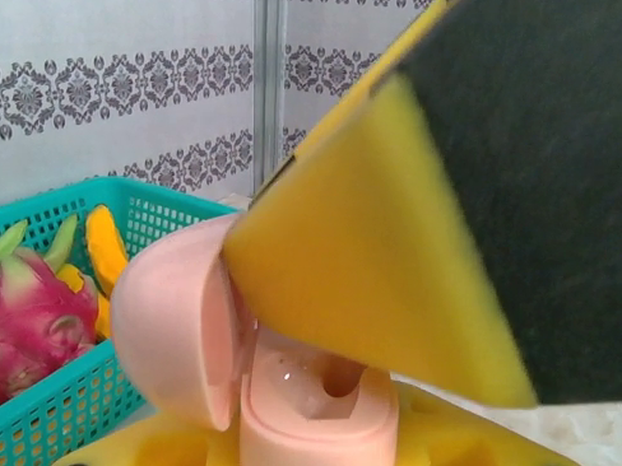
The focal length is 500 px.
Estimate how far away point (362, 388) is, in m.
0.068
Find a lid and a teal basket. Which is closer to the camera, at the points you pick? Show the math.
Lid: at (181, 321), depth ~ 5.9 cm
Teal basket: at (0, 450), depth ~ 27.8 cm
Depths: 5.9 < 27.8
Closer: lid
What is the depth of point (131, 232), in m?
0.578
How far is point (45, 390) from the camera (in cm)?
27.6
